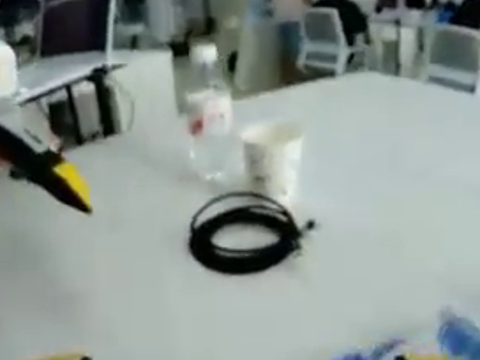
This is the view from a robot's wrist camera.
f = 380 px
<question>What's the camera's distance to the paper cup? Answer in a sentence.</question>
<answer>The camera is 15.7 in from the paper cup.</answer>
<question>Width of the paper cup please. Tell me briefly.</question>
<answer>About 2.3 in, judging by the image.</answer>
